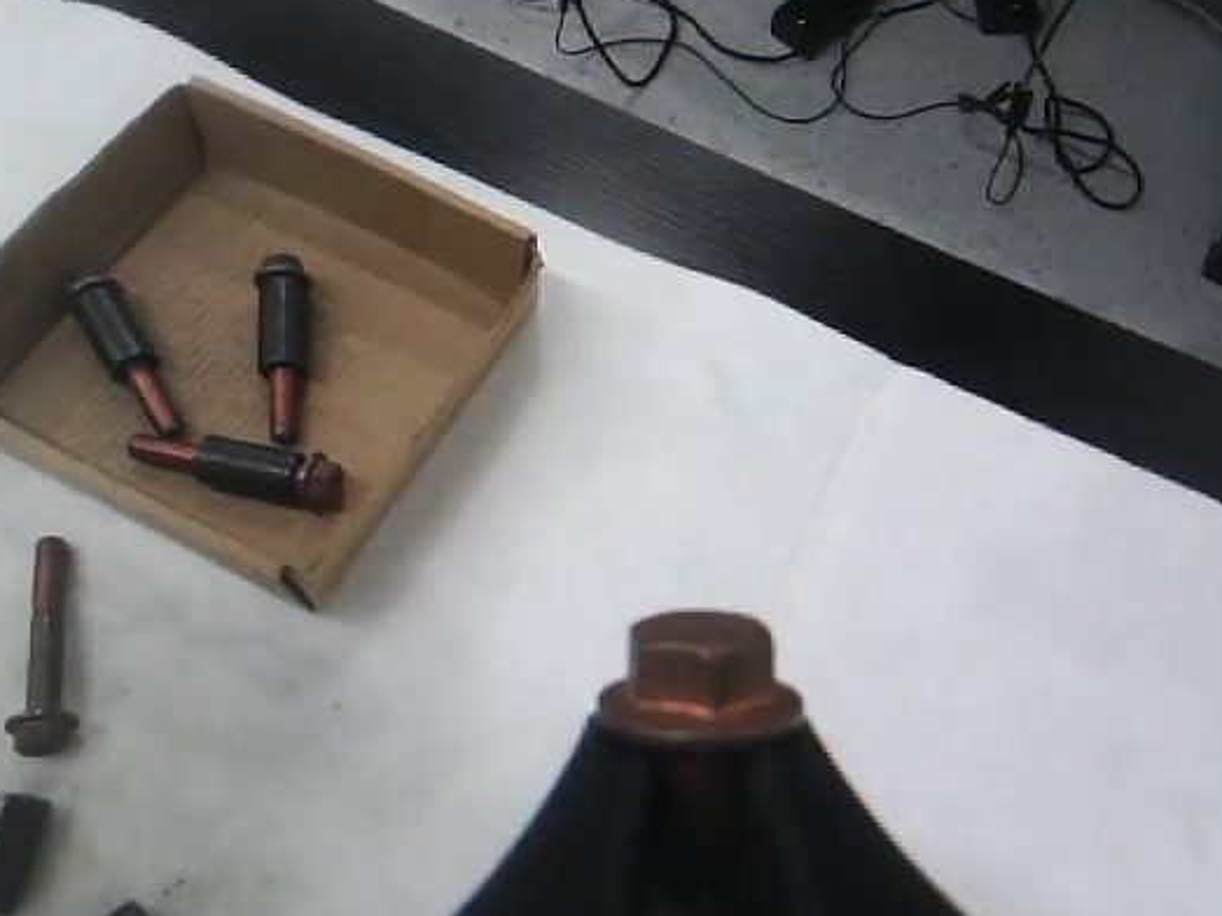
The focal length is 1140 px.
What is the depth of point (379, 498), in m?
0.390
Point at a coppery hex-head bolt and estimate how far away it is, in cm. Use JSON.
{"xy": [697, 671], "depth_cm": 10.7}
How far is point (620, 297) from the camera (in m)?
0.461
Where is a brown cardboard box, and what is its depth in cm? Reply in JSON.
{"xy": [382, 295], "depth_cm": 45.1}
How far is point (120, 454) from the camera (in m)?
0.412
